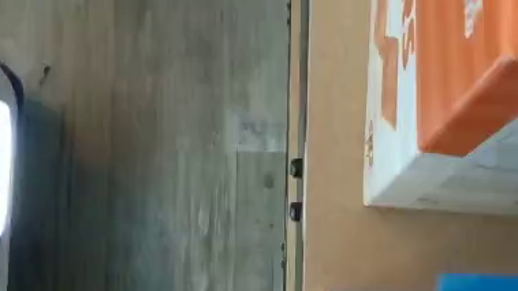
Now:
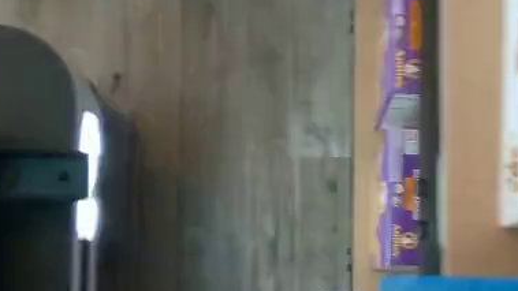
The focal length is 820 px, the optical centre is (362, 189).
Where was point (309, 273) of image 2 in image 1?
[244, 270]
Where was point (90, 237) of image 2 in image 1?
[1, 230]
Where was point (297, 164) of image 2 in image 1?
[233, 159]
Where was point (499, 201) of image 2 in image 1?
[363, 179]
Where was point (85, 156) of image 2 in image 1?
out of view
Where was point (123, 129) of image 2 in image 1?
[50, 122]
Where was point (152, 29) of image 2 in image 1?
[84, 20]
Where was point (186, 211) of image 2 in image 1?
[117, 206]
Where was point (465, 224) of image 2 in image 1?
[328, 203]
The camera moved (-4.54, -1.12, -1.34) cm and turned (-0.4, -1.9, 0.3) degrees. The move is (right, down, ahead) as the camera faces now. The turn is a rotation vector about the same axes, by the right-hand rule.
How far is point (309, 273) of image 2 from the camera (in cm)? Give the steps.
Same point in image 1: (244, 270)
Lens distortion: small
Without the rotation = (244, 270) rotated by (0.4, 1.9, -0.3) degrees = (272, 264)
Disparity in x = 272 - 309 = -37 px
Pixels from centre = 272 - 362 = -90 px
Depth = (focal length × move right - pixels from centre × move ahead) / disparity = (820 × (-4.54) - (-90) × (-1.34)) / (-37) = (-3722.8 - 120.6) / (-37) = -3843.4 / (-37) = 103.9 cm
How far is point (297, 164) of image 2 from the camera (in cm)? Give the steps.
Same point in image 1: (233, 159)
Lens distortion: small
Without the rotation = (233, 159) rotated by (0.4, 1.9, -0.3) degrees = (261, 154)
Disparity in x = 261 - 297 = -36 px
Pixels from centre = 261 - 362 = -101 px
Depth = (focal length × move right - pixels from centre × move ahead) / disparity = (820 × (-4.54) - (-101) × (-1.34)) / (-36) = (-3722.8 - 135.34) / (-36) = -3858.14 / (-36) = 107.2 cm
